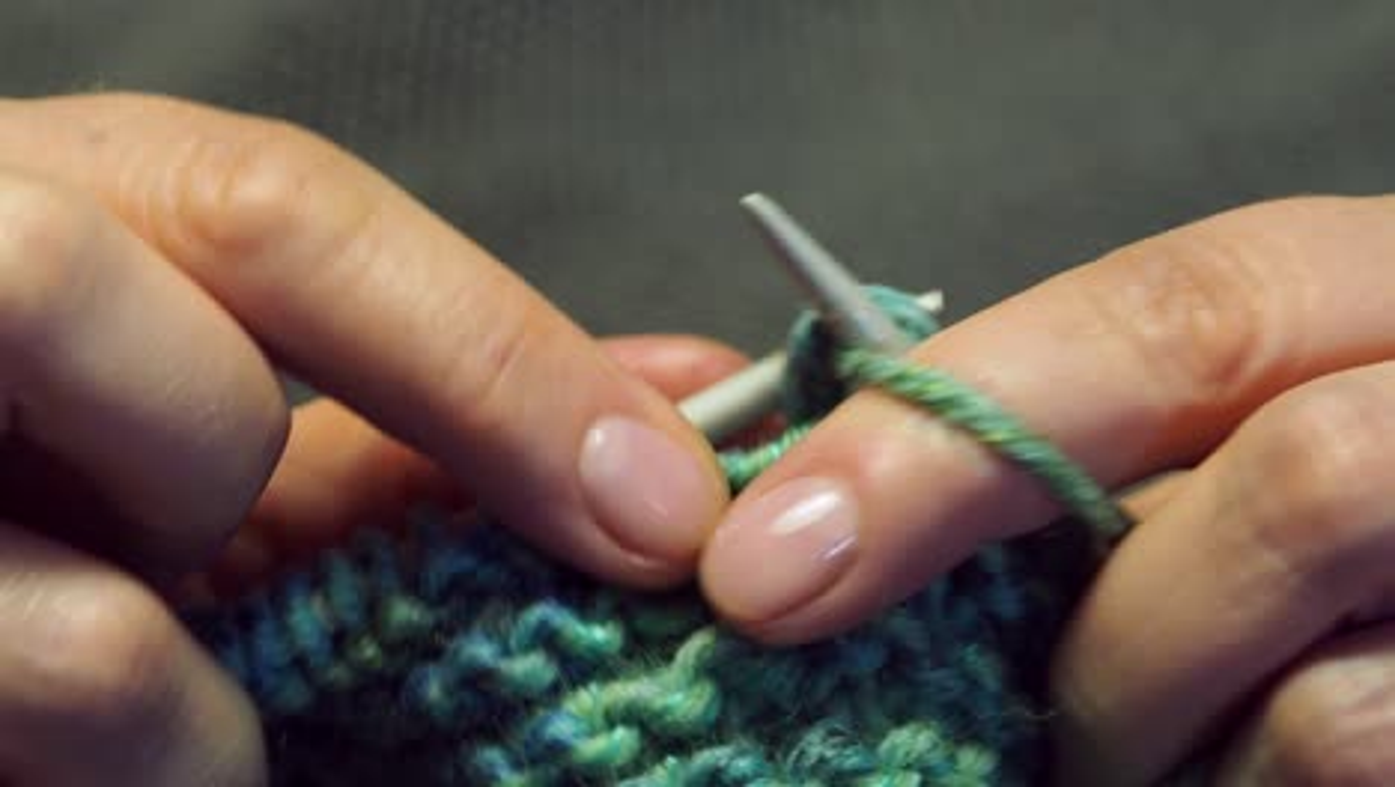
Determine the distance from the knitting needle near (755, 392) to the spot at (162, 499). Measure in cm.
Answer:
4.5 centimetres
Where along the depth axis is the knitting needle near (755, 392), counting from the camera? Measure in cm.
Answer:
18.3 centimetres
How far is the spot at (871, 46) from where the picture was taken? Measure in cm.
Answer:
24.5 centimetres
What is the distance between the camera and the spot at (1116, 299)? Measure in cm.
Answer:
17.6 centimetres
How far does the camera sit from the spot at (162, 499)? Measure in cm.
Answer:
16.2 centimetres
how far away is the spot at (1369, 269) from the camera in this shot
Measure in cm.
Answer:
17.9 centimetres
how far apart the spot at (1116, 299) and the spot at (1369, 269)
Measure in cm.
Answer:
1.9 centimetres
